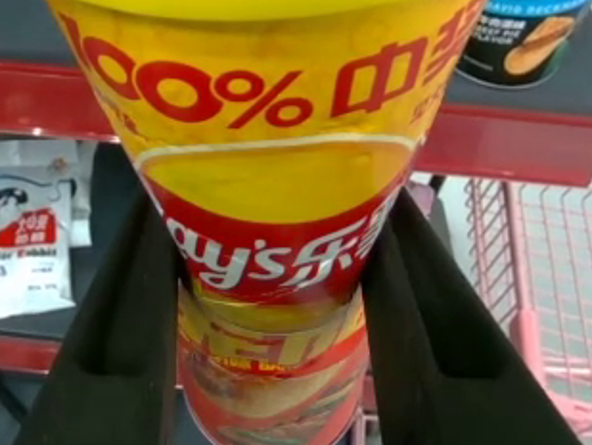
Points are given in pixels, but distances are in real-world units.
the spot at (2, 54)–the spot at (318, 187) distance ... 0.304m
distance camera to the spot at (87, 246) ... 0.714m
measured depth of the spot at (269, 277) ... 0.093m
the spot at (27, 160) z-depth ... 0.720m
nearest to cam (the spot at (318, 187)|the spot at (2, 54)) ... the spot at (318, 187)
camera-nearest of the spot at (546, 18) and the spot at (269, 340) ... the spot at (269, 340)
